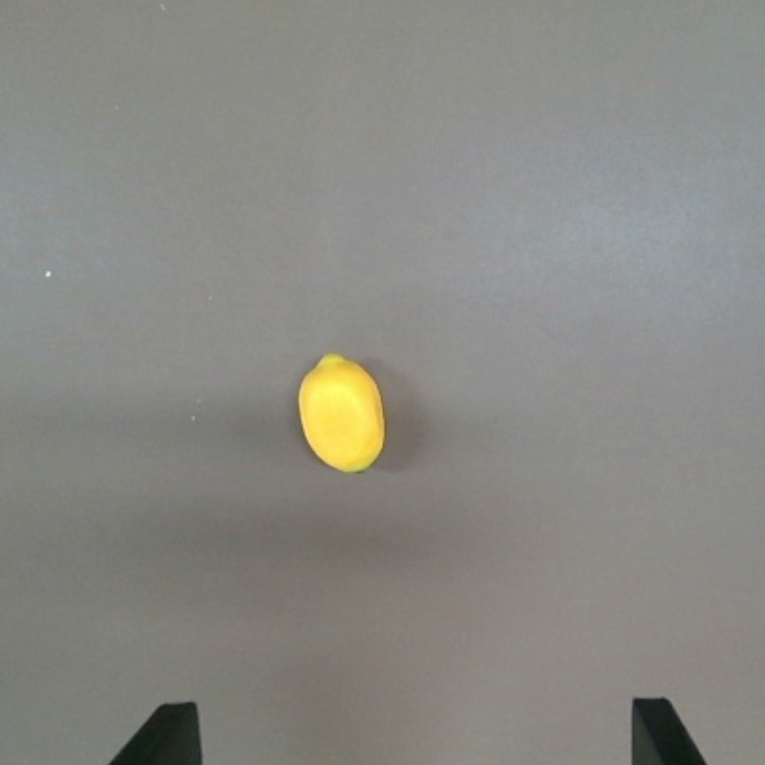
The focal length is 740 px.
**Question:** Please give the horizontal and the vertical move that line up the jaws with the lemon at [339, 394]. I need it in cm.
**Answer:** 7.7 to the left, then 5.3 up

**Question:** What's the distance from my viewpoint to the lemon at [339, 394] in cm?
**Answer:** 53.8

